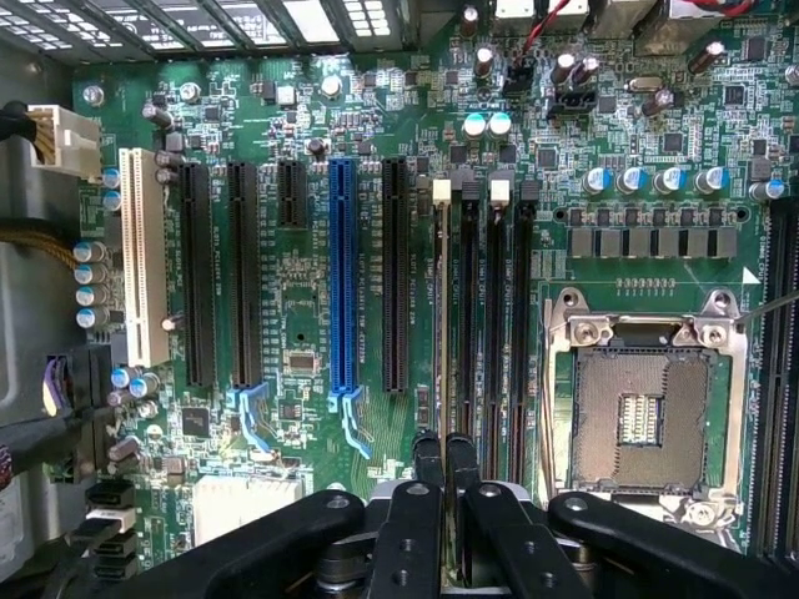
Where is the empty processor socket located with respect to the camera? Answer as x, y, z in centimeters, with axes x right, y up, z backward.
[9.5, -3.9, -19.0]
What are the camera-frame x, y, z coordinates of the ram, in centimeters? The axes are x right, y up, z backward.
[1.8, -0.3, -19.2]
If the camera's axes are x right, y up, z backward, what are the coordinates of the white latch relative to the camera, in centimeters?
[1.5, 4.0, -17.4]
